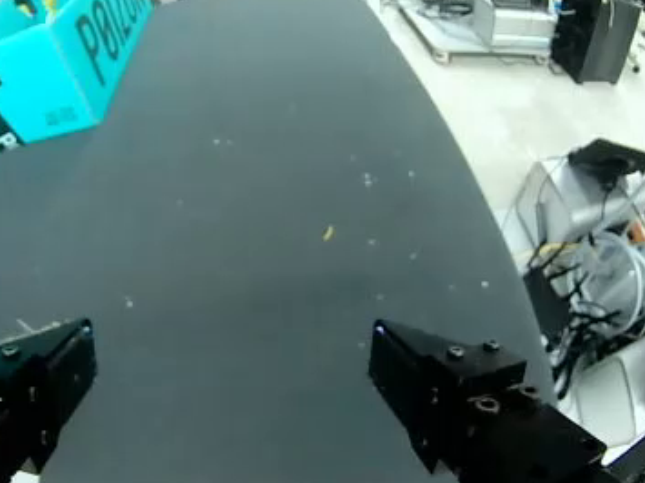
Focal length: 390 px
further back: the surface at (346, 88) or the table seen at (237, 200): the surface at (346, 88)
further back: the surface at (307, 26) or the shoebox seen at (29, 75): the surface at (307, 26)
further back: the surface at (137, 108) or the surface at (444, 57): the surface at (444, 57)
